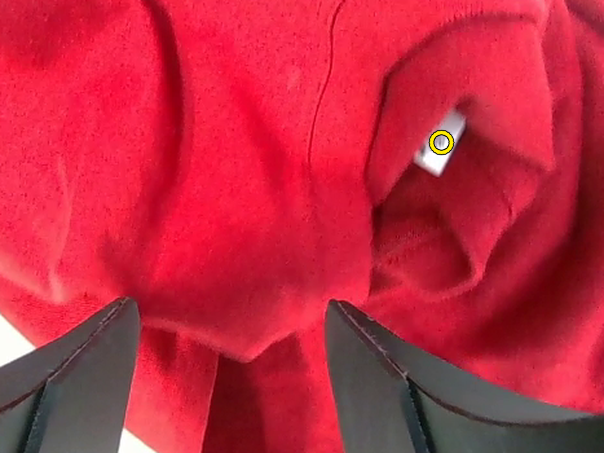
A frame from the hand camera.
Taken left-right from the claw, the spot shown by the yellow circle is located 0.056 m to the right.
